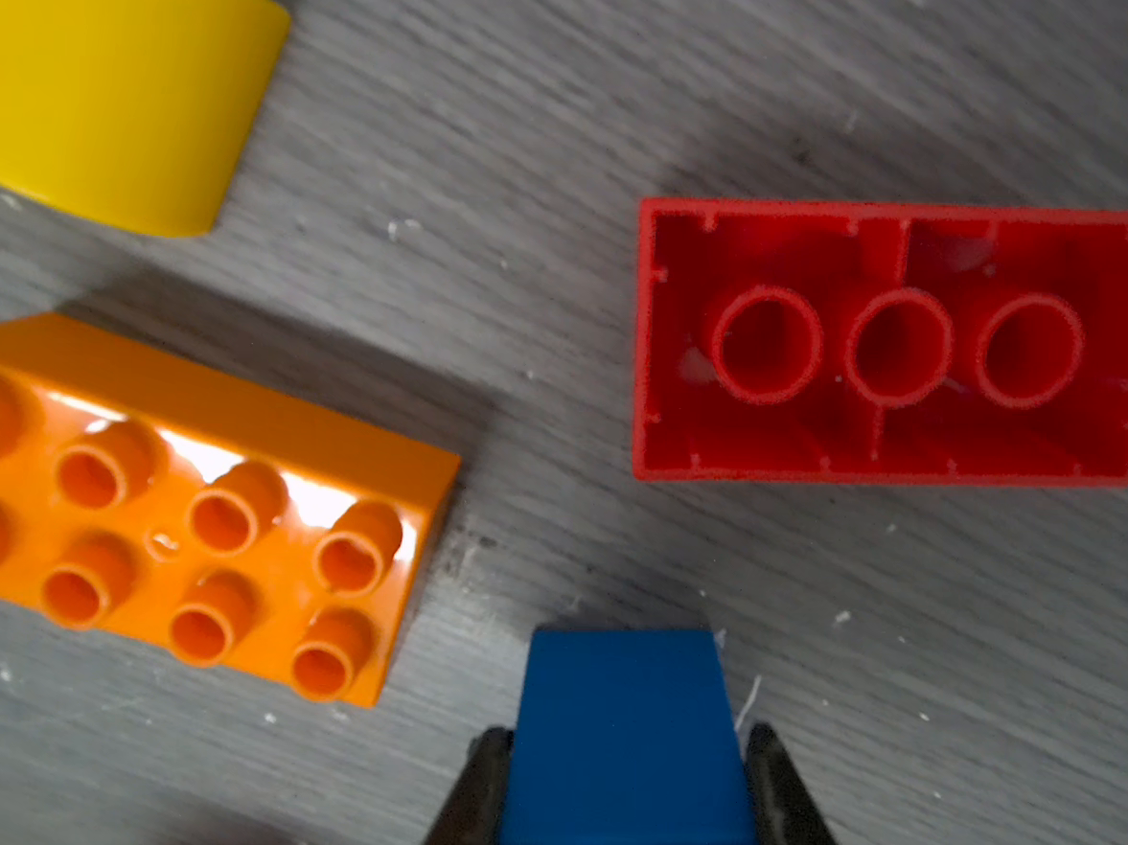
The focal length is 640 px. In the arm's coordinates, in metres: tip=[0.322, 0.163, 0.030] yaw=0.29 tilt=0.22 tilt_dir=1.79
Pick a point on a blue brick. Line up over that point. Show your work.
Blue brick: pixel (623, 805)
Going straight down, the gripper lands at: (638, 758)
Offset right in the image ≈ -0.002 m
Offset up in the image ≈ 0.006 m (as if seen from straight overhead; perspective puts the point's pixel below the landing spot)
Image right, in the arm's axes = (cos(yaw), sin(yaw)) = (cos(0.29), sin(0.29)) = (0.958, 0.286)
Image up, in the arm's axes = (-sin(yaw), cos(yaw)) = (-0.286, 0.958)
Move = offset right × image right + offset up × image up = -0.002 × (0.958, 0.286) + 0.006 × (-0.286, 0.958) = (-0.004, 0.005) m
New position = tip + move = (0.322, 0.163) + (-0.004, 0.005) = (0.318, 0.168) m
Distance to move = √((-0.004)² + 0.005²) = 0.006 m
Lined up before the move (within 0.02 m)? 0.006 < 0.02, so yes
